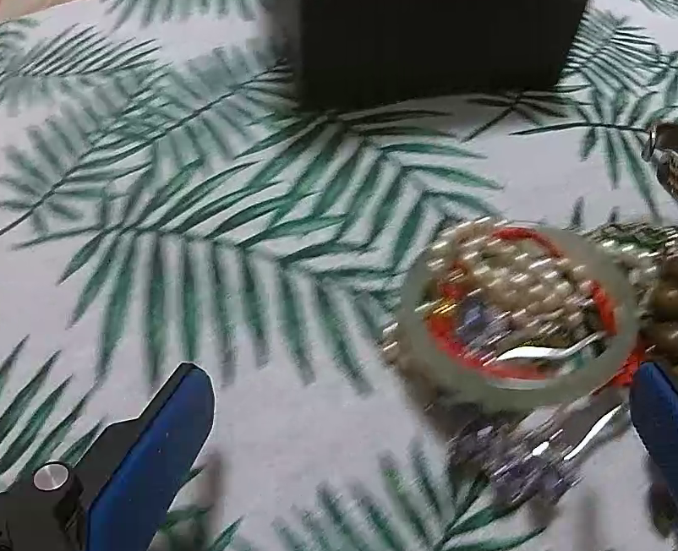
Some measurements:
What depth does the camera see the spot at pixel <497, 506> at (cm)?
I'd estimate 12.8 centimeters.

What depth does the camera see the spot at pixel <479, 167> at (cm)?
I'd estimate 19.5 centimeters.

What depth does the camera see the spot at pixel <155, 60> at (cm)?
I'd estimate 23.5 centimeters.

